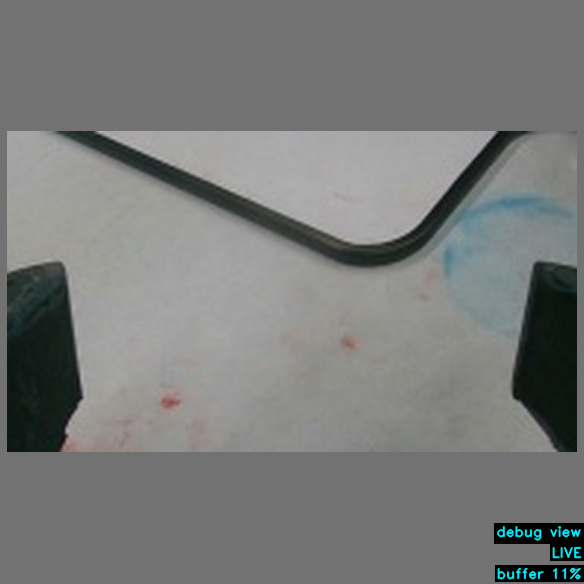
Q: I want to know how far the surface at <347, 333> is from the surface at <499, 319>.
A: About 3.7 centimetres
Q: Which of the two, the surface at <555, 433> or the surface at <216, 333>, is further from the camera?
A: The surface at <216, 333>
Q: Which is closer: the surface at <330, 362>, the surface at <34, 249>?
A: The surface at <330, 362>
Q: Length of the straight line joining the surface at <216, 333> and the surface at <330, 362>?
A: About 3.1 centimetres
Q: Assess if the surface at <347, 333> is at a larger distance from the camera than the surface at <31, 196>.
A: No
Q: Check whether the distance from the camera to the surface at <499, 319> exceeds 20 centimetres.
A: No
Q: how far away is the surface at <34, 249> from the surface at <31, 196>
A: About 2.4 centimetres
